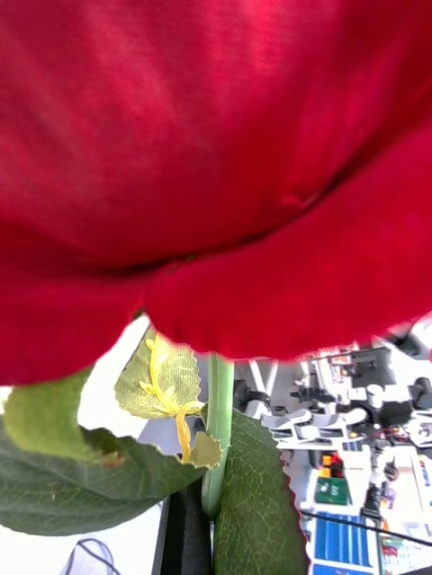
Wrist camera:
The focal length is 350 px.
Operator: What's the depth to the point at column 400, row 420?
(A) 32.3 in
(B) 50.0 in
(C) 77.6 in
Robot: (C)
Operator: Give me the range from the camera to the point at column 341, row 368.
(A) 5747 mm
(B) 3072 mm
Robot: (B)
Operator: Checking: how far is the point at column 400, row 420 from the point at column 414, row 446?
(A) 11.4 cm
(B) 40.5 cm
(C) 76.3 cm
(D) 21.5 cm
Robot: (D)
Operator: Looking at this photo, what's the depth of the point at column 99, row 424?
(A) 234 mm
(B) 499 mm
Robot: (B)
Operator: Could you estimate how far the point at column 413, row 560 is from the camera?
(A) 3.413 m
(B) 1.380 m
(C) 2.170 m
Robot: (A)
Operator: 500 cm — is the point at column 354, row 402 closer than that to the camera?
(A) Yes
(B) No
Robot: (A)
